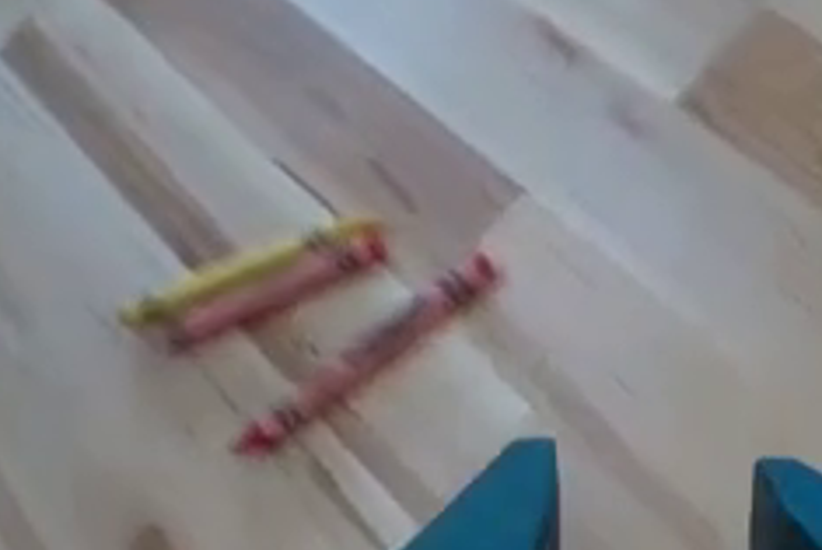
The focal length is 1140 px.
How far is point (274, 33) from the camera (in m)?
0.387
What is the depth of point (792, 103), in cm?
30.8
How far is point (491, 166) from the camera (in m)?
0.336
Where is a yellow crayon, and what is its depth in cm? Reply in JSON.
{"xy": [257, 264], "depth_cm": 34.7}
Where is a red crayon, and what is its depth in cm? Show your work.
Pixel: (334, 383)
Endpoints: (241, 451), (490, 264)
Apparent size = sqrt((490 - 241)^2 + (451 - 264)^2) = 311 px
True size ≈ 9.2 cm
Depth = focal length * true size / apparent size = 1140 * 9.2 / 311 = 33.7 cm
